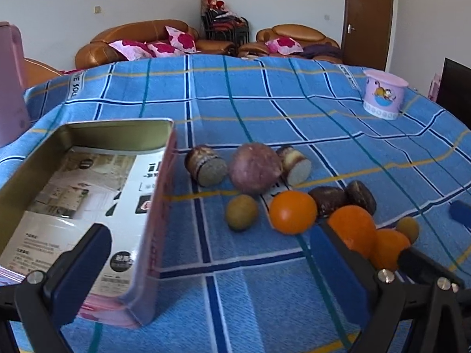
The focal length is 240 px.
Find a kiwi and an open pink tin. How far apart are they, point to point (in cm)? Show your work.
Kiwi: pixel (241, 212), depth ≈ 18.2 cm
Open pink tin: pixel (154, 202), depth ≈ 15.6 cm
Gap in the image plane ≈ 6.3 cm
Depth gap = 18.2 − 15.6 = 2.6 cm
Straight-line distance = √(gap in the image plane² + depth gap²) = √(6.3² + 2.6²) = 6.8 cm
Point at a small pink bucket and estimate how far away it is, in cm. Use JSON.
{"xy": [384, 94], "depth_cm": 36.9}
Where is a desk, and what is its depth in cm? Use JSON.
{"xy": [296, 108], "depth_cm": 40.2}
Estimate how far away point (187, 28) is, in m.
3.314
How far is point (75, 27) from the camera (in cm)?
201.1
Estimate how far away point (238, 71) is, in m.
0.459
